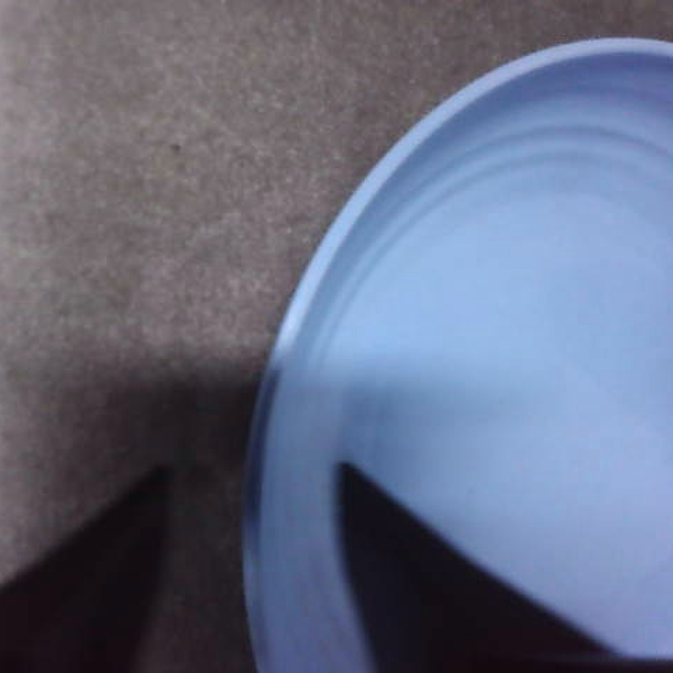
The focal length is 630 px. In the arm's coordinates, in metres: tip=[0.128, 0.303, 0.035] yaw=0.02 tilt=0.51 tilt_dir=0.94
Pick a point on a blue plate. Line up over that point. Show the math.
Blue plate: at (483, 342)
Spot straight below the gripper: (231, 471)
Offset right in the image ~ 0.058 m
Offset up in the image ~ 0.029 m
Image right, in the arm's axes = (cos(yaw), sin(yaw)) = (cos(0.02), sin(0.02)) = (1.000, 0.020)
Image up, in the arm's axes = (-sin(yaw), cos(yaw)) = (-0.020, 1.000)
Move = offset right * image right + offset up * image up = 0.058 * (1.000, 0.020) + 0.029 * (-0.020, 1.000) = (0.057, 0.030) m
Goal = tip + move = (0.128, 0.303) + (0.057, 0.030) = (0.185, 0.333) m
Length of the move = sqrt(0.057**2 + 0.030**2) = 0.064 m
Lined up before the move (within 0.02 m)? 0.064 >= 0.02, so no
